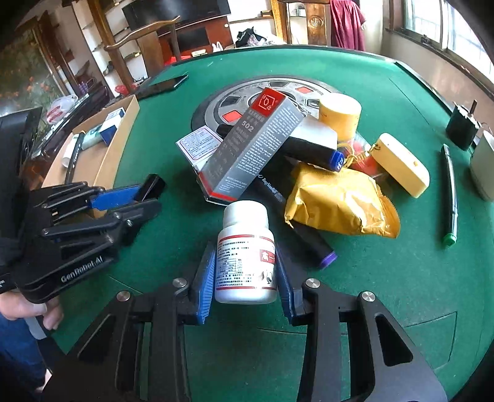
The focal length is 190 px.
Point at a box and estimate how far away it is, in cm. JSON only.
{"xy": [266, 124], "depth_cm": 11.0}
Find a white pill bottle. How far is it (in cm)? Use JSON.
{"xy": [246, 257], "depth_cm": 9.3}
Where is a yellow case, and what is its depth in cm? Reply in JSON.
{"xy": [390, 152], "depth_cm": 11.4}
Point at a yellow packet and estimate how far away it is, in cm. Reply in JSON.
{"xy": [345, 203], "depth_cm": 9.5}
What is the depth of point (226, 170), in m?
0.125
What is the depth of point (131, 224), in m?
0.131
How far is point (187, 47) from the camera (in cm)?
161.7
